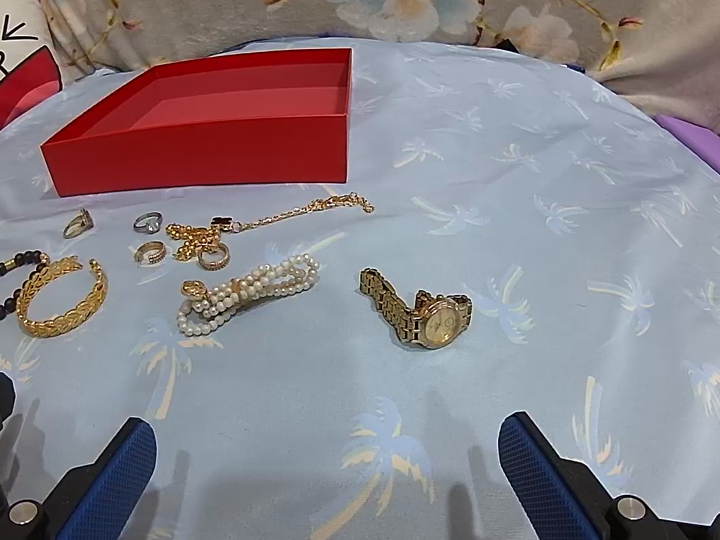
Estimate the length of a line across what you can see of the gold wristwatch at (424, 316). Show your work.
Real size: about 4.2 cm
Endpoints: (375, 302), (465, 328)
Size in pixels = sqrt((465 - 375)^2 + (328 - 302)^2) = 94 px
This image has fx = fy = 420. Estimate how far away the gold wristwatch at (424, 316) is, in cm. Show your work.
Distance from the camera = focal length * real size / size in pixels = 420 * 4.2 / 94 = 18.8 cm
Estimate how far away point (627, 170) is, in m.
0.321
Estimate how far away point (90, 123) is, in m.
0.321
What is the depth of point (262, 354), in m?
0.175
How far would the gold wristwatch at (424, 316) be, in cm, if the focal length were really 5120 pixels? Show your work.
Distance from the camera = focal length * real size / size in pixels = 5120 * 4.2 / 94 = 228.8 cm
